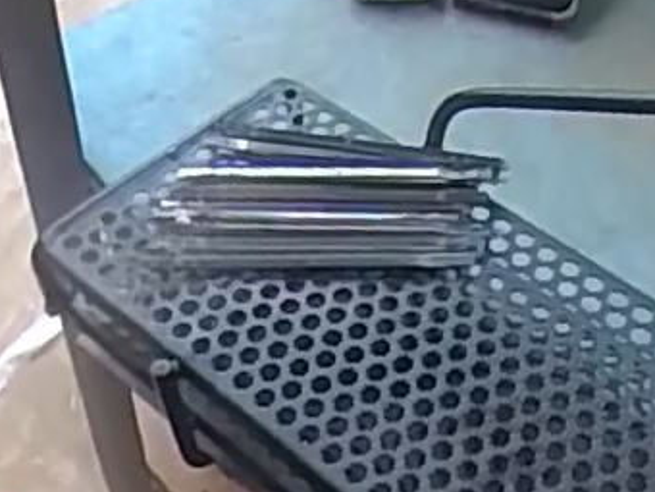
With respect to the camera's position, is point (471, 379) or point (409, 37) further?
point (409, 37)

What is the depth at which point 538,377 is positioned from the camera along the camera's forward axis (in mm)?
408

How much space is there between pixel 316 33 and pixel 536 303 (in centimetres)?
29.9

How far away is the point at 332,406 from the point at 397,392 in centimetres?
2.5

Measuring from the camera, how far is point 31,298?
44.72 inches

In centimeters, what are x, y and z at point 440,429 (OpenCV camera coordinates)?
(4.1, 6.7, 40.0)

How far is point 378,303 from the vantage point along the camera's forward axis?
0.439 metres

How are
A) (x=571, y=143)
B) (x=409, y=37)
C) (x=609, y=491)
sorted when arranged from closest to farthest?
(x=609, y=491)
(x=571, y=143)
(x=409, y=37)

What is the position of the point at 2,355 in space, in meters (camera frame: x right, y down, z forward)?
(-0.314, 0.108, 1.124)

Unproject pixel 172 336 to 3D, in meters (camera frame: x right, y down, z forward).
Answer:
(-0.060, 0.035, 0.442)

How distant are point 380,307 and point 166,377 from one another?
3.37 inches

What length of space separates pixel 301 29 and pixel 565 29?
6.21 inches

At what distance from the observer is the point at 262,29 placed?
0.680m

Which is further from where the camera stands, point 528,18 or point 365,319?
point 528,18

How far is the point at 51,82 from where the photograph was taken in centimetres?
61.1

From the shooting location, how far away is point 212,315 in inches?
17.49

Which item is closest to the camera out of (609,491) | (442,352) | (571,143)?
(609,491)

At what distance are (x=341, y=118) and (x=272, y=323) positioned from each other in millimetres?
124

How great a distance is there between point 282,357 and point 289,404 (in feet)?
0.065

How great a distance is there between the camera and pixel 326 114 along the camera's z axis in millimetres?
517

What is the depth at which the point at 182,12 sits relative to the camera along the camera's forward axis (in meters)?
0.689

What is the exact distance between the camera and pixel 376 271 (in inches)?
17.65

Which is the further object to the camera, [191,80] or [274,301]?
[191,80]
